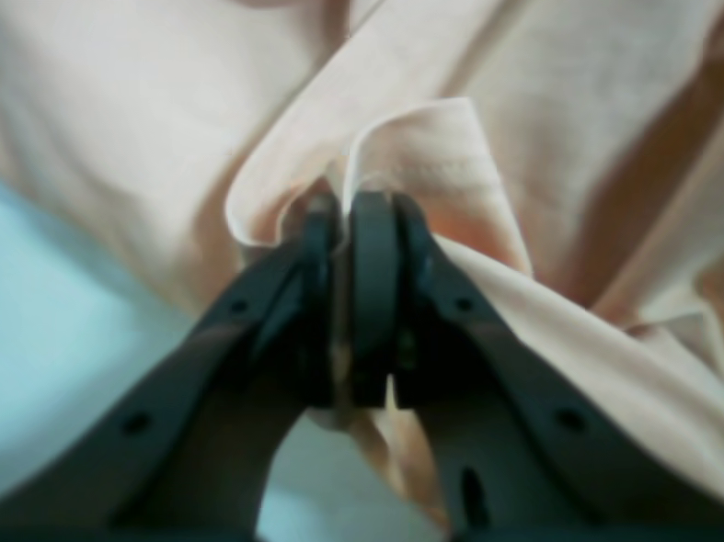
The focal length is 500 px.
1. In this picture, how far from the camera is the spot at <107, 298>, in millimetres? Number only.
171
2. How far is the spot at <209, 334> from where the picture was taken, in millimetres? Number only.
77
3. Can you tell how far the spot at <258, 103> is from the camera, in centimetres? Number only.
16.1
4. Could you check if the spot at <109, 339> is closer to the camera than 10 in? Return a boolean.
true
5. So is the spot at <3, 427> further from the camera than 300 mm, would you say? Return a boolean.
false
